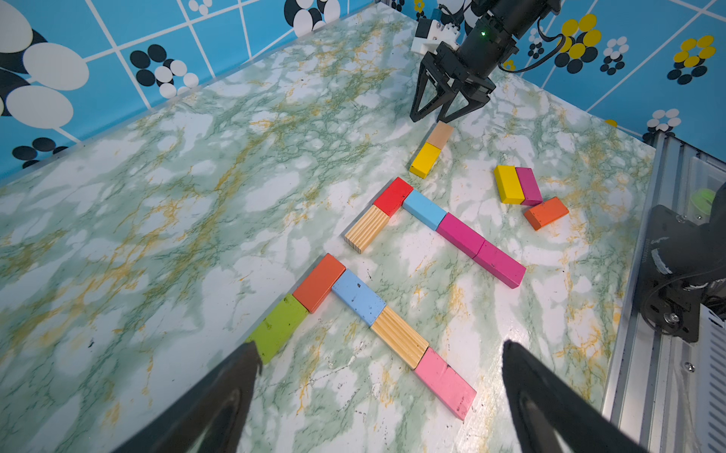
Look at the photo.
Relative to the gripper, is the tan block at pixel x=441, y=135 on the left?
no

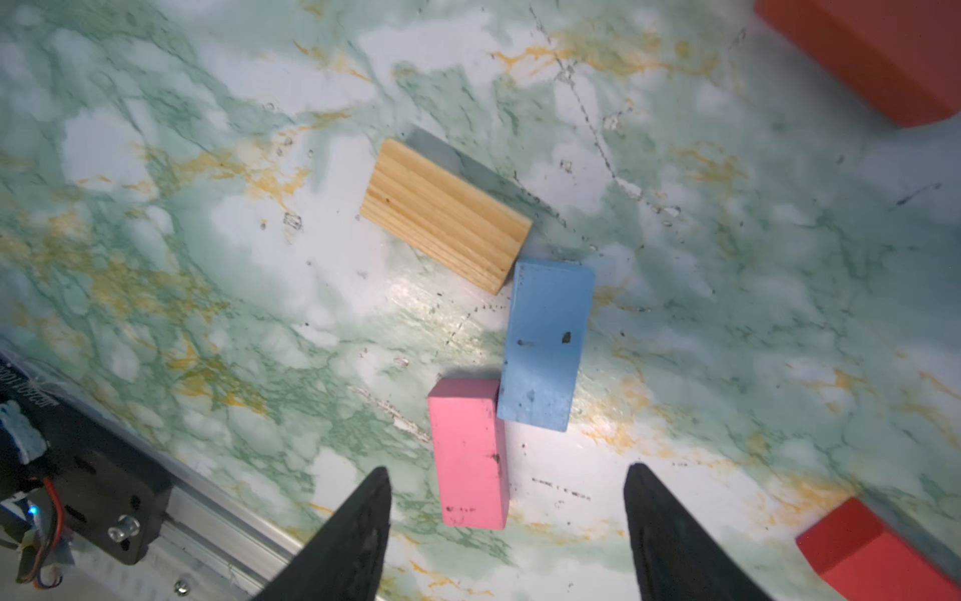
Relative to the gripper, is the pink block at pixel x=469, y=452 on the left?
yes

